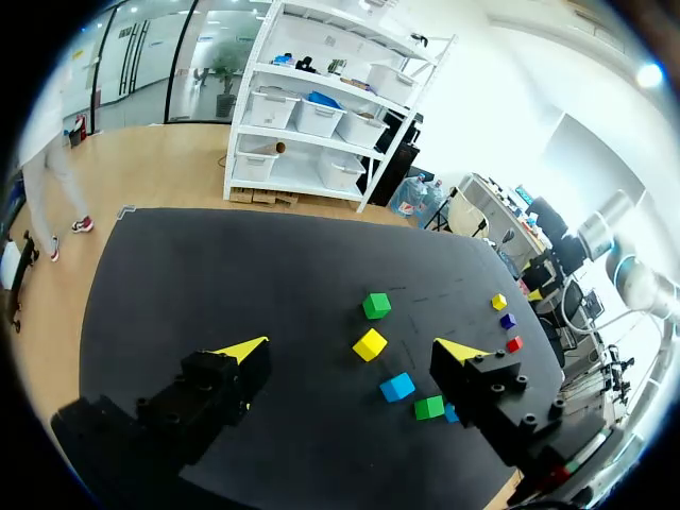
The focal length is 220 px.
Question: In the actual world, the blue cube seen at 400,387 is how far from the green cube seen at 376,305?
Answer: My estimate is 12.7 centimeters.

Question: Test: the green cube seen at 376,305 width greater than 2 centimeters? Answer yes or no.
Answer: yes

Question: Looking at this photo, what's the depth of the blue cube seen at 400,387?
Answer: The blue cube seen at 400,387 sits about 25.1 centimeters away.

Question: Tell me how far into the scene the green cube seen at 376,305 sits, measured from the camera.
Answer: The depth is 33.0 centimeters.

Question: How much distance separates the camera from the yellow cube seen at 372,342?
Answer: It's about 28.3 centimeters away.

